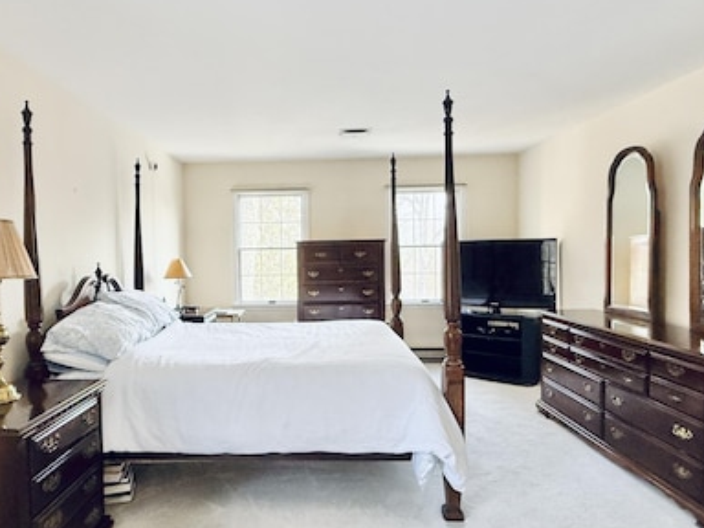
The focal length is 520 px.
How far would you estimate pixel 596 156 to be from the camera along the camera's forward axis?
467 centimetres

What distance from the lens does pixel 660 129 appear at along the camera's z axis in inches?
151

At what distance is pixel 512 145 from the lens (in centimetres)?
590

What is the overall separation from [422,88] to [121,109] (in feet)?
7.20

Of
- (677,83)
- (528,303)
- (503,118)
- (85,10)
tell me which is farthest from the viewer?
(528,303)

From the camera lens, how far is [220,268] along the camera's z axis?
6.30 m

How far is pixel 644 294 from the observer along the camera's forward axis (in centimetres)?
394

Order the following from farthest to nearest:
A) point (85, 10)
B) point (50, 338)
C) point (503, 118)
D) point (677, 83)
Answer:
point (503, 118), point (677, 83), point (50, 338), point (85, 10)

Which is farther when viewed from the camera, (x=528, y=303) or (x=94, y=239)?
(x=528, y=303)

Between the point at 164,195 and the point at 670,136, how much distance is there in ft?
14.5

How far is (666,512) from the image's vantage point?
288cm

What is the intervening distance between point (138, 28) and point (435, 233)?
4652mm

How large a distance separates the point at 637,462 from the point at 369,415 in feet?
5.54

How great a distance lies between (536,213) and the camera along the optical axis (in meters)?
5.95

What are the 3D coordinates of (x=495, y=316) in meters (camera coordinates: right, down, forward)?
(1.43, 0.53, 5.46)

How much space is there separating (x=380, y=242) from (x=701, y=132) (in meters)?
3.08

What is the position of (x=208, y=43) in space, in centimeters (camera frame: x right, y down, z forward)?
(-75, -114, 261)

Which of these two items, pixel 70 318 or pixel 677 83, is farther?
pixel 677 83

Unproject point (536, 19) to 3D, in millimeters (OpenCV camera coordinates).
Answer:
(854, -1160, 2581)

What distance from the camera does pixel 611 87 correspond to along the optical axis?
3.78 meters

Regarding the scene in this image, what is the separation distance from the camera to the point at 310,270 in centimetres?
585

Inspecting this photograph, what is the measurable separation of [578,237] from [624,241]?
83 cm

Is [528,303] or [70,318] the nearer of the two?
[70,318]
